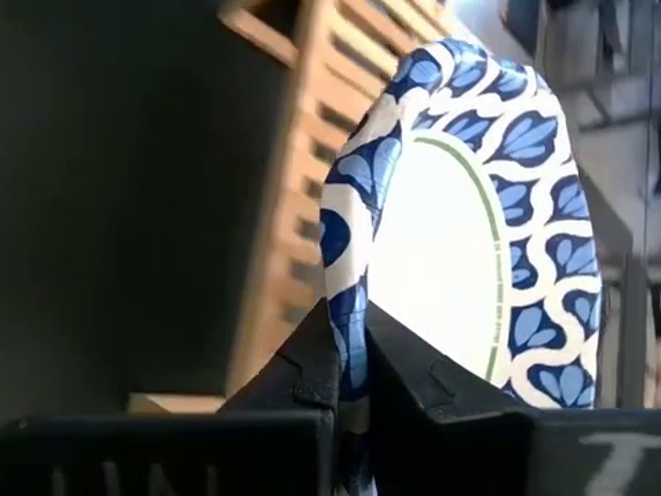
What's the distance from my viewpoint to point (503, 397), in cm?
6

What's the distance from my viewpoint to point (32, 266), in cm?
33

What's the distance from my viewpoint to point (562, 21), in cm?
323

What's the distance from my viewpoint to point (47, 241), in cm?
33

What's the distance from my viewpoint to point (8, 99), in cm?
32

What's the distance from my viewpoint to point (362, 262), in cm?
9

